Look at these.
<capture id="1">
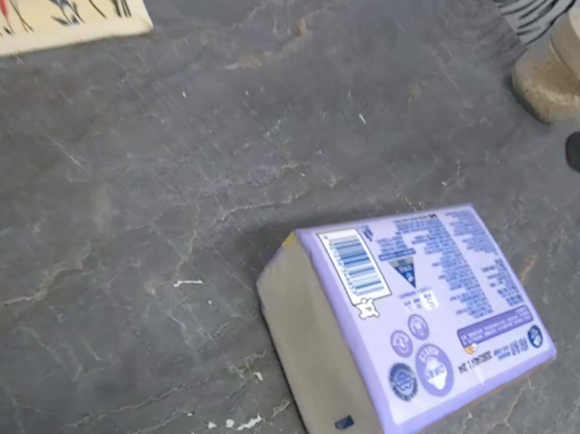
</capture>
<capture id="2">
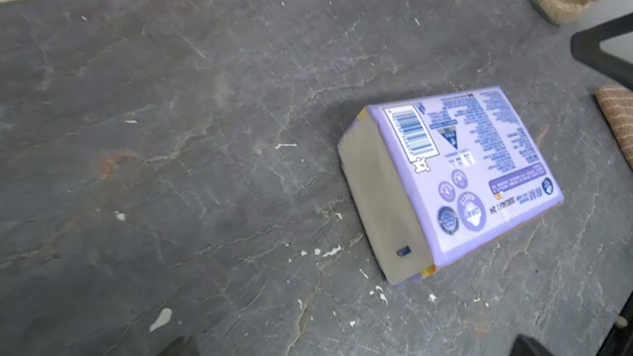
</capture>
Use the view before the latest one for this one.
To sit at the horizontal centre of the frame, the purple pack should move left.
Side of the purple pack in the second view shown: right.
